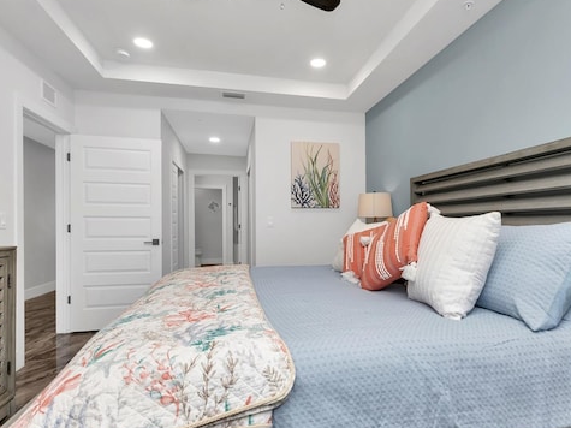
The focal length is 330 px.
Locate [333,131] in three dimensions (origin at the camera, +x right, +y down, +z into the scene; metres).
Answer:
(0.61, -1.03, 4.06)

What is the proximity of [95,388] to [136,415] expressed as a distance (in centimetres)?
12

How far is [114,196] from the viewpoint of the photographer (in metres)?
3.66

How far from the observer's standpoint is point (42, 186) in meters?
5.52

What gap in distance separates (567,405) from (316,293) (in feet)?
3.53

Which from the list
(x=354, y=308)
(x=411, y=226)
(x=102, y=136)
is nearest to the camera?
(x=354, y=308)

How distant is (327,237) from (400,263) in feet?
7.79

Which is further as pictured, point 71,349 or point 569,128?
point 71,349

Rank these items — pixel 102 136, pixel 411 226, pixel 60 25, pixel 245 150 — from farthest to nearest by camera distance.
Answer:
1. pixel 245 150
2. pixel 102 136
3. pixel 60 25
4. pixel 411 226

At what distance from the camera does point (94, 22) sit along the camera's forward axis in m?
2.61

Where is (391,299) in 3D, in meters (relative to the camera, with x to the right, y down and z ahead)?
(0.52, 0.42, 1.61)

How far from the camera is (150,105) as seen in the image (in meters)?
3.75

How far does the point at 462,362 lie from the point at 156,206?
11.2 ft

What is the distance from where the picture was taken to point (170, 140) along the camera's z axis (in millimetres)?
4594

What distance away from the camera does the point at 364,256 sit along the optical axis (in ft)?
6.92

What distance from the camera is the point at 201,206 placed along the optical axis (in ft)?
30.8

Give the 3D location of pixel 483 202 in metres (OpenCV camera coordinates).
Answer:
(1.33, -0.08, 2.11)

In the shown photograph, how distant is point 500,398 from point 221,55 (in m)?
3.17

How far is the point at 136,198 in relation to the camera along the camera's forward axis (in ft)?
12.1

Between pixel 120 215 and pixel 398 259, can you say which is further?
pixel 120 215

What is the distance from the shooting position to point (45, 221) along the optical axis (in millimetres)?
5570

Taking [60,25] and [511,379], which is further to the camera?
[60,25]

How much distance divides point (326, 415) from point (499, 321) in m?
0.74
